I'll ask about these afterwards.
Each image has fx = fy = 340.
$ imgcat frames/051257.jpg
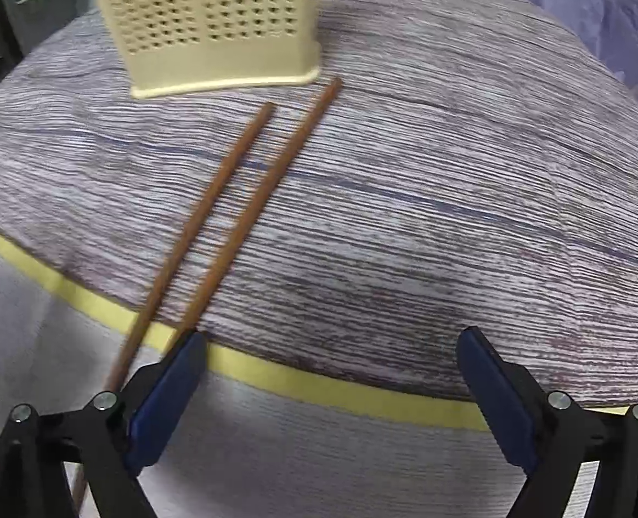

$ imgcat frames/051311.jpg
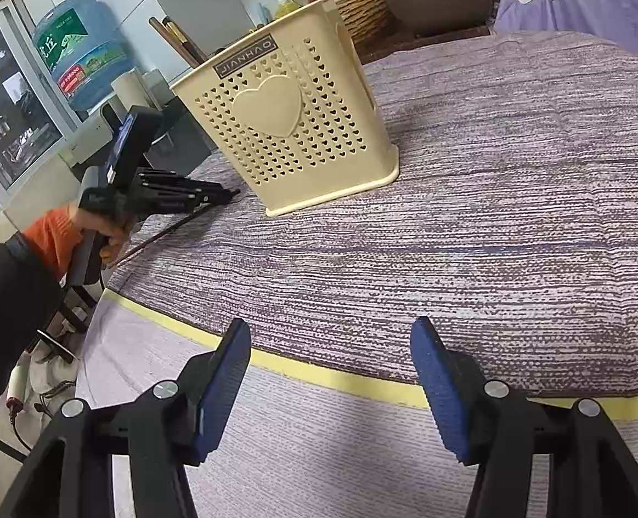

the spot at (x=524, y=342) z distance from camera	132 mm
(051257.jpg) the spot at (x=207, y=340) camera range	121 mm
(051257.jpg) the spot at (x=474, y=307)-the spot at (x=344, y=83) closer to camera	the spot at (x=474, y=307)
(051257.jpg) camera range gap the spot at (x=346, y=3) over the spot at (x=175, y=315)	129 mm
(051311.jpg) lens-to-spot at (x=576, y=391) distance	103 mm
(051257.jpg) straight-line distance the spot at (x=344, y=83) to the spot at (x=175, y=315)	164 mm
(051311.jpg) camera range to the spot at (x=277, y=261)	266 mm
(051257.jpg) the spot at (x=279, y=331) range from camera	124 mm
